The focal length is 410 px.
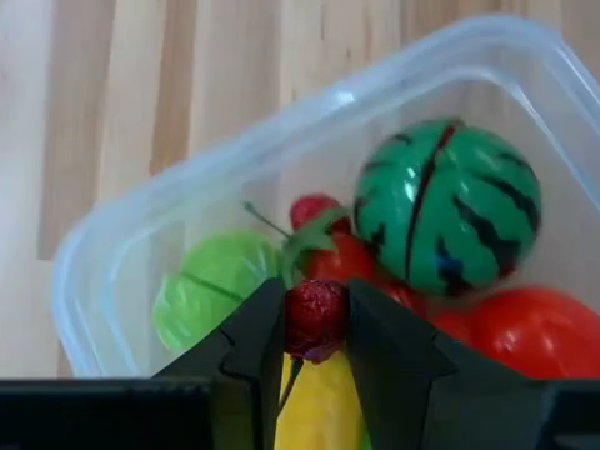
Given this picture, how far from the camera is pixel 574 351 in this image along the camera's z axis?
0.131 m

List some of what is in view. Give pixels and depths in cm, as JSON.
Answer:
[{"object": "green striped ball", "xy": [450, 209], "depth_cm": 12.7}]

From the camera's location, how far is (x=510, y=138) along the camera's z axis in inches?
7.34

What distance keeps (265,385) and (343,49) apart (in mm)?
176

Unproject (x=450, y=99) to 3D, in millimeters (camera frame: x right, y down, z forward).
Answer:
(70, -58, 191)

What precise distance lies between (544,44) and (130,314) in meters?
0.229

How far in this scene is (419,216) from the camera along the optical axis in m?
0.130

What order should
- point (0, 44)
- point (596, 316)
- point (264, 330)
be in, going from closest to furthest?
point (264, 330) < point (596, 316) < point (0, 44)

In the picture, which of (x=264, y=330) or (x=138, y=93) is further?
(x=138, y=93)

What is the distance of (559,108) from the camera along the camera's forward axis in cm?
18.8

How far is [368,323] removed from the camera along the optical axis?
82 mm

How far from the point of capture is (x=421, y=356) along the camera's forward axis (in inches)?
2.56

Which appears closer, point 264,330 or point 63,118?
point 264,330

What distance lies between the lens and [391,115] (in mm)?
190

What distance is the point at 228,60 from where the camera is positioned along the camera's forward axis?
7.80 inches

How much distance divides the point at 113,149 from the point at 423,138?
0.143 meters

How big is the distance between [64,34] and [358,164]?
16.6 cm

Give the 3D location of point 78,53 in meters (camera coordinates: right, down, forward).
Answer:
(-0.114, -0.088, 0.202)
